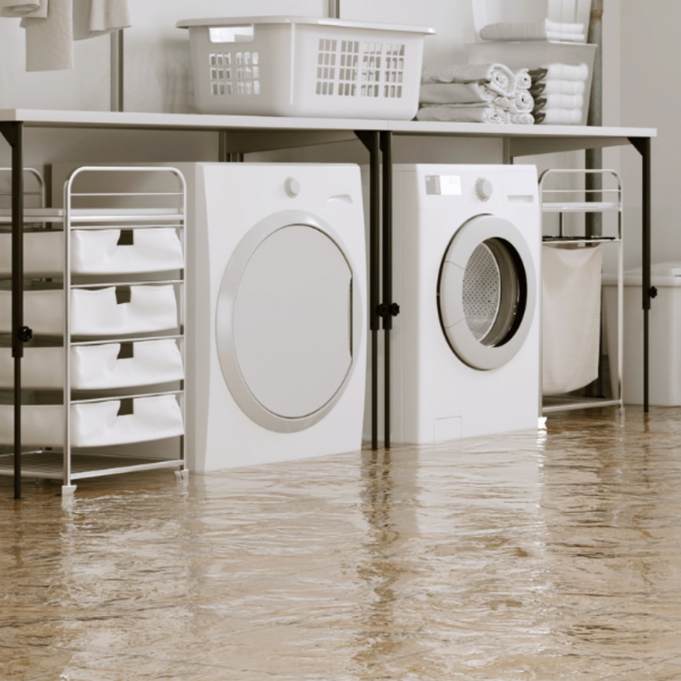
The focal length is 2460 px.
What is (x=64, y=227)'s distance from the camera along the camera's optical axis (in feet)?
19.5

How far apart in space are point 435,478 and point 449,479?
0.14 ft

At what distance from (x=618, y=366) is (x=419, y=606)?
4865mm

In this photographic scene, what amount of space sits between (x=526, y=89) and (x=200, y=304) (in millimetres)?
2286

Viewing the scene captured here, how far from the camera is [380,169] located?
25.3 feet

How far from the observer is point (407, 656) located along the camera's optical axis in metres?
3.73

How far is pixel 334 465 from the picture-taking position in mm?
6905

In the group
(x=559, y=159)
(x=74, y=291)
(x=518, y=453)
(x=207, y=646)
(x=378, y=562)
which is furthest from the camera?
(x=559, y=159)

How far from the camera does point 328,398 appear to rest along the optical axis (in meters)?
7.18

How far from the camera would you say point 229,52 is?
723 cm

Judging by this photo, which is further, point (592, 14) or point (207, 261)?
point (592, 14)

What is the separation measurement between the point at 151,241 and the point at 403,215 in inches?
54.7

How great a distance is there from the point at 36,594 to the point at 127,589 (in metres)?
0.17

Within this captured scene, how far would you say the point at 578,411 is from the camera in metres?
9.08

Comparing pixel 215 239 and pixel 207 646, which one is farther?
pixel 215 239

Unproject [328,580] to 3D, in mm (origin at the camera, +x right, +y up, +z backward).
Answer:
(-22, -449, -4581)

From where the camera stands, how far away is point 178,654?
3753mm

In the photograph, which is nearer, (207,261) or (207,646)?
(207,646)

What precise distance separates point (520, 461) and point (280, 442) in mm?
686

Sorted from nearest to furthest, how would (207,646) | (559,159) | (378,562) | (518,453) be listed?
(207,646), (378,562), (518,453), (559,159)

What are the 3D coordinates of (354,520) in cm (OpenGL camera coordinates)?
(3, -41, -556)

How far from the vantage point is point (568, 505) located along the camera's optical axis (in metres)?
5.80

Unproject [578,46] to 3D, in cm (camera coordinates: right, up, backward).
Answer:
(85, 104, -870)
